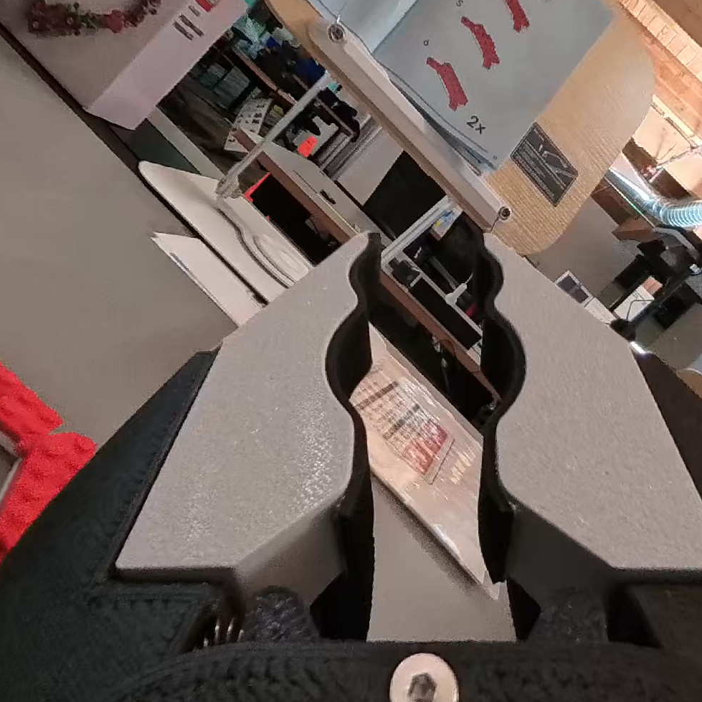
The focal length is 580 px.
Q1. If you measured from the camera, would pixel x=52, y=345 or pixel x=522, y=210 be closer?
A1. Pixel x=52, y=345

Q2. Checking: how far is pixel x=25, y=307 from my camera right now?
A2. 234 mm

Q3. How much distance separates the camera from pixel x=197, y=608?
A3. 66 mm

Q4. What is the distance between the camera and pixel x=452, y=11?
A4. 395 mm

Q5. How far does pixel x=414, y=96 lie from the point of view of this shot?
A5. 401 mm

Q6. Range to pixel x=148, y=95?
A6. 463 mm

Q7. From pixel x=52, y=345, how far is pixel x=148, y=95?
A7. 311 mm

